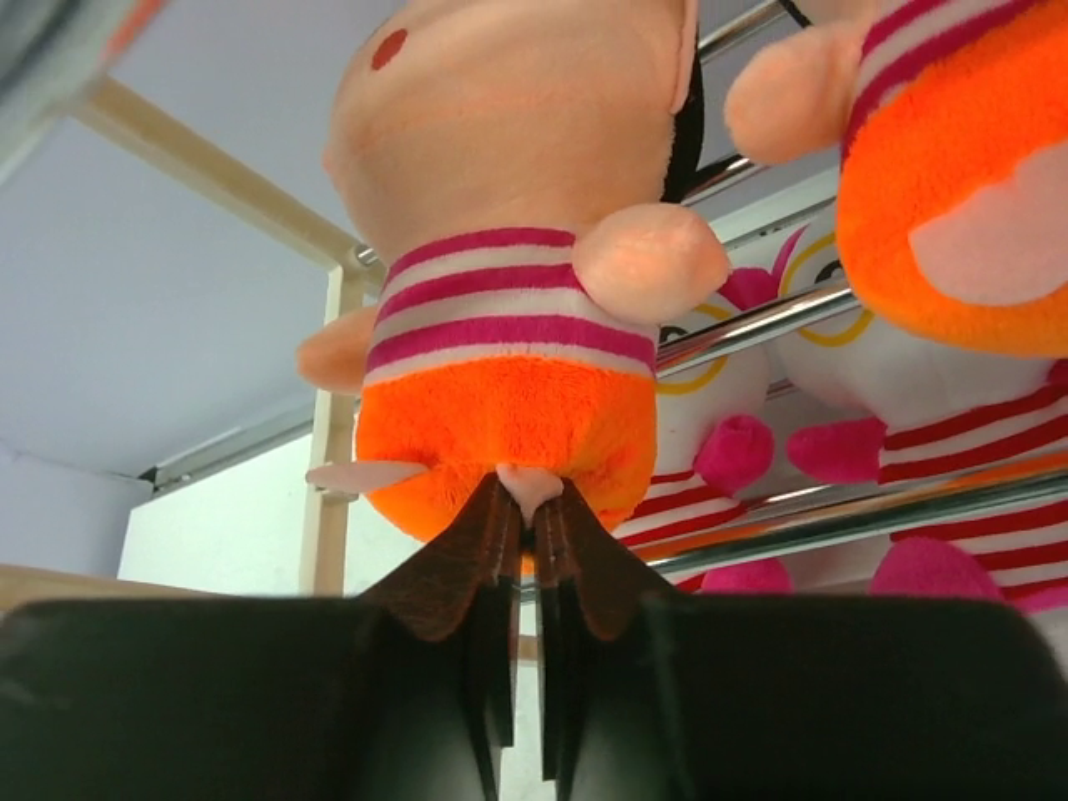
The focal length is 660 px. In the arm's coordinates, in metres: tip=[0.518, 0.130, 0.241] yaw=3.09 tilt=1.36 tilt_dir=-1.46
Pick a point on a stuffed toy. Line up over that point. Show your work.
Stuffed toy: pixel (940, 95)
Going straight down, the gripper lands at: (517, 481)
Offset right in the picture ≈ 0.096 m
Offset up in the picture ≈ 0.040 m
Picture right, in the arm's axes = (cos(yaw), sin(yaw)) = (cos(3.09), sin(3.09)) = (-0.999, 0.052)
Picture up, in the arm's axes = (-sin(yaw), cos(yaw)) = (-0.052, -0.999)
Move = offset right × picture right + offset up × picture up = 0.096 × (-0.999, 0.052) + 0.040 × (-0.052, -0.999) = (-0.098, -0.035) m
Target = tip + move = (0.518, 0.130) + (-0.098, -0.035) = (0.420, 0.095) m
Distance to move = √((-0.098)² + (-0.035)²) = 0.104 m
Lined up to begin with (within 0.02 m)? 0.104 ≥ 0.02, so no
